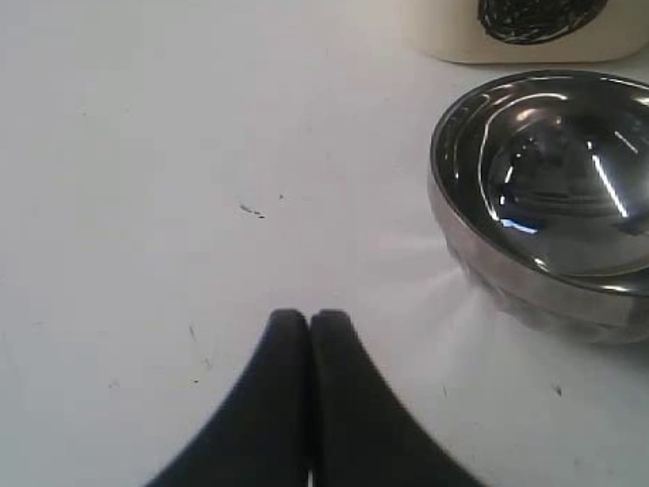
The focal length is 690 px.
The range from the camera to the steel bowl near 591,200 is 0.266 m.
Looking through the camera, the spot at 38,113 is about 0.368 m away.
From the camera's viewpoint, the closer of the spot at 375,174 and the spot at 241,365 is the spot at 241,365.
Between the spot at 571,30 and the spot at 81,445, the one closer to the camera is the spot at 81,445.
Going straight from the spot at 241,365 to the steel bowl near 591,200 covers 0.144 m.
The z-distance from the camera to the spot at 491,221 is 0.255 m.
The z-distance from the camera to the spot at 564,65 is 0.393 m.
Measured in 3D, the distance from the spot at 491,221 to the spot at 375,174 is 0.091 m.
